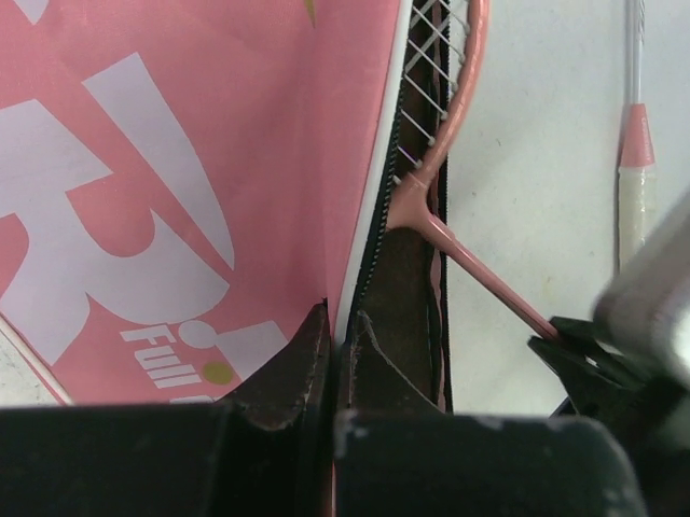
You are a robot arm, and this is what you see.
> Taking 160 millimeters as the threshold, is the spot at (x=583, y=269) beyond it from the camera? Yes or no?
Yes
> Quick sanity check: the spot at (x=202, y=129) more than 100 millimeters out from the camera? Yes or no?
Yes
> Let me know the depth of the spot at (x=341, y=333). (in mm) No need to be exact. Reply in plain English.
The spot at (x=341, y=333) sits 116 millimeters from the camera.
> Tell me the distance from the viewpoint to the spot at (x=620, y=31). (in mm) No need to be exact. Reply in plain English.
The z-distance from the camera to the spot at (x=620, y=31) is 329 millimeters.
